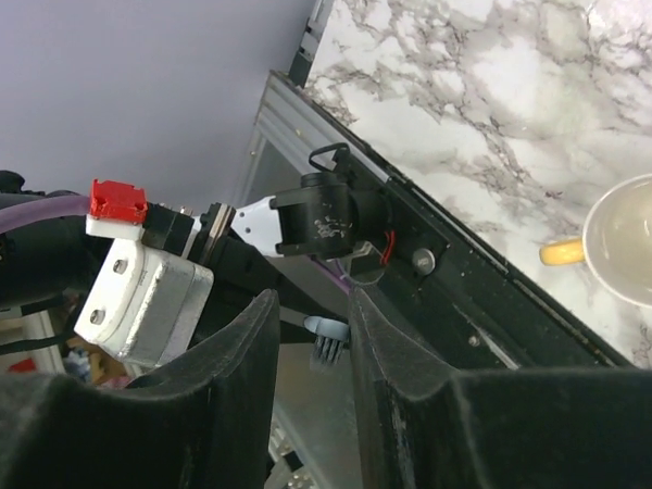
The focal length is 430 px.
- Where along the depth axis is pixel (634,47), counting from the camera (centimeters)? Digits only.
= 31.9
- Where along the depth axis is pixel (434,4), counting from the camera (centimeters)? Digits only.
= 43.7
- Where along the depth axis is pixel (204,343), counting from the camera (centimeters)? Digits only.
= 9.5
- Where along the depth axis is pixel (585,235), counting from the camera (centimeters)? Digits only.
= 26.7
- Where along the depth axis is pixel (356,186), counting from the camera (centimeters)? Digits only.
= 53.8
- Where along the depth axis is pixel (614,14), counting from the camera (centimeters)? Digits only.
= 32.5
